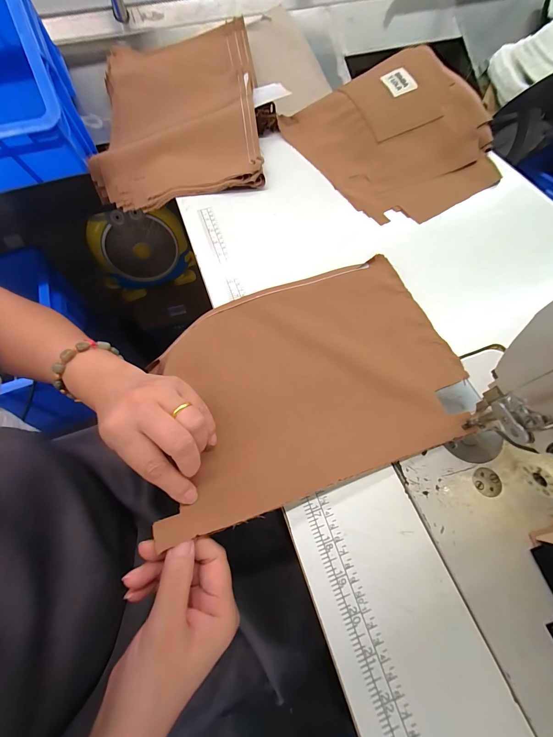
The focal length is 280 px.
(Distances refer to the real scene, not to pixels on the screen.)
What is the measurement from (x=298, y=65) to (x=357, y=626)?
0.986m

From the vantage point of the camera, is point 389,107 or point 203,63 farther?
point 203,63

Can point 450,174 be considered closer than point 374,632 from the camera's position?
No

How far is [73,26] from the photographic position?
57.7 cm

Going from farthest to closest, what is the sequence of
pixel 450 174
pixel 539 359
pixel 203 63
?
1. pixel 203 63
2. pixel 450 174
3. pixel 539 359

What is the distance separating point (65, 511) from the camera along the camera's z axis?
0.821ft

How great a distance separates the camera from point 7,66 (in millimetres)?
519

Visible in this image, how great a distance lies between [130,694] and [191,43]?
3.251 ft

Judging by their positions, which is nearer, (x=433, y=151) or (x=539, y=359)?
(x=539, y=359)

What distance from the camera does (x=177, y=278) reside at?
870mm

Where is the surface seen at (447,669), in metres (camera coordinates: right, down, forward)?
(0.126, 0.222, 0.204)

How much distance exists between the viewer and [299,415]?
0.281 metres

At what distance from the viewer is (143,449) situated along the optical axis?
207 millimetres

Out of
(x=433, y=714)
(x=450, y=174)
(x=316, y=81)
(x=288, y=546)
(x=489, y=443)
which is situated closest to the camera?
(x=433, y=714)

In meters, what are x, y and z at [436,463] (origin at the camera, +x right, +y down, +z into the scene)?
(0.152, 0.090, 0.263)

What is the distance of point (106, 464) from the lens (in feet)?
1.152

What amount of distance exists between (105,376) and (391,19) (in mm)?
1095

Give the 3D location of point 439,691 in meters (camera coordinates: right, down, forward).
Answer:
(0.117, 0.233, 0.199)

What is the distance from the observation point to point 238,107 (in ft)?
1.603

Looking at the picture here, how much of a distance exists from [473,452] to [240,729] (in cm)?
94.4

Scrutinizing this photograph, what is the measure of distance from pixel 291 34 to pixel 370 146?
456mm

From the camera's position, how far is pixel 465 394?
29.2 centimetres

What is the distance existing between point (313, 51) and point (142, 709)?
1.071 metres
